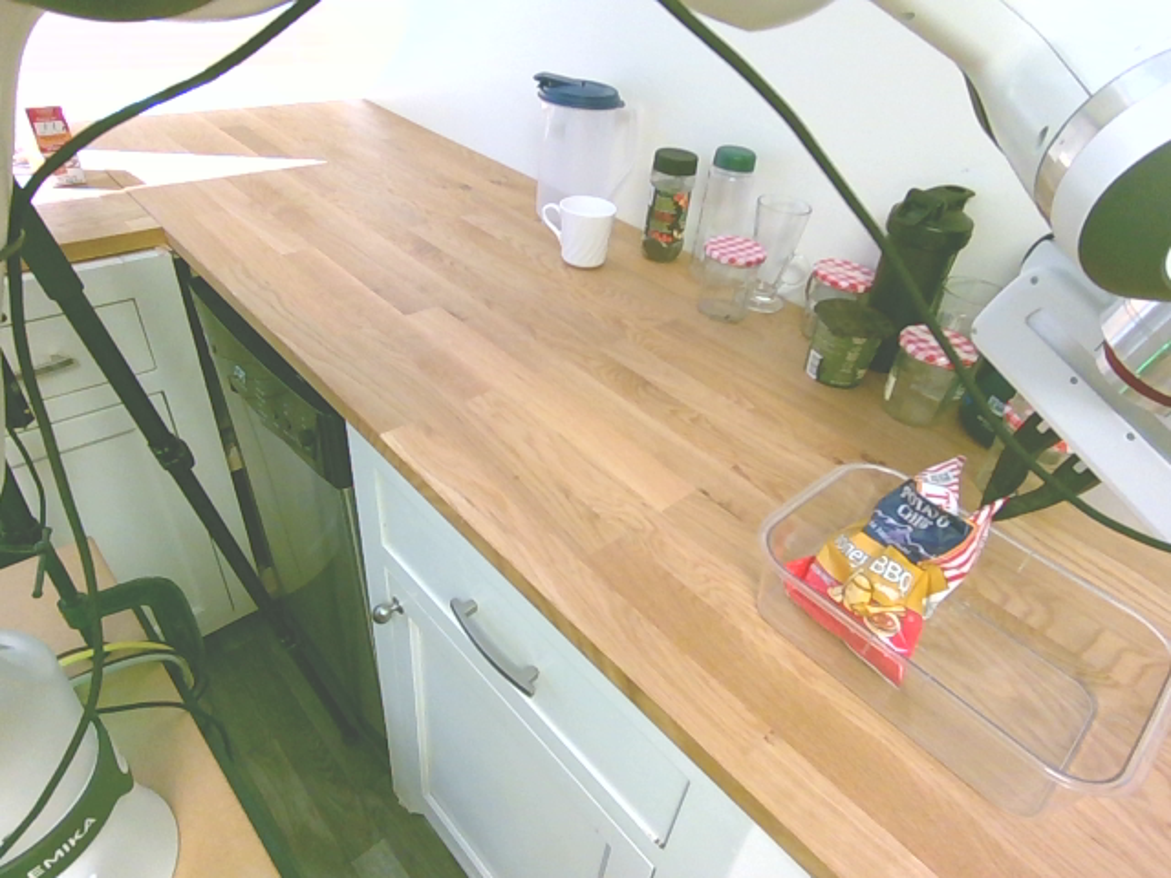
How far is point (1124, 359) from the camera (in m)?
0.376
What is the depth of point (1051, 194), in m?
0.315
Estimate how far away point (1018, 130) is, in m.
0.340
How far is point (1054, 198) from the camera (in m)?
0.312
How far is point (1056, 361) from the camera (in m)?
0.438
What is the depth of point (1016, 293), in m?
0.454
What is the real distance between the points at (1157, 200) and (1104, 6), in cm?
11.1
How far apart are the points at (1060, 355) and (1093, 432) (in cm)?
5.0
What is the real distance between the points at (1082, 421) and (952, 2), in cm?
25.7
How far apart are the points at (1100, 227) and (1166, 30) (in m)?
0.086
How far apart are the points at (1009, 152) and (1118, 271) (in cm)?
9.6
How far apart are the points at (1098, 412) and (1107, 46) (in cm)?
20.9
